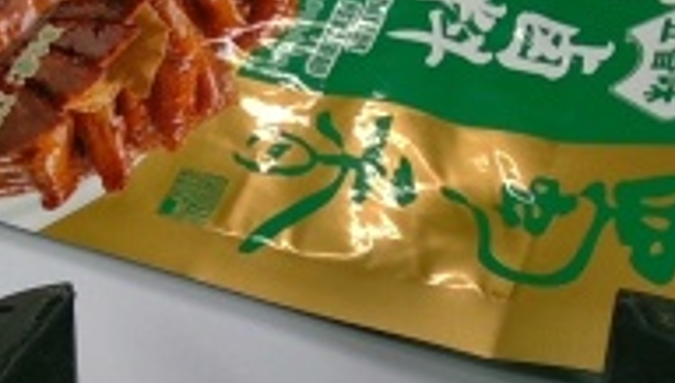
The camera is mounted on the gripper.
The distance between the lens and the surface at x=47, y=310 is 8.6 cm.
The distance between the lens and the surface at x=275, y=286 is 15.8 cm.
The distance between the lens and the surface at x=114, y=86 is 19.7 cm.
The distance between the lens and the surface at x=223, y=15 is 20.9 cm.
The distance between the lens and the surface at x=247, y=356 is 15.3 cm.
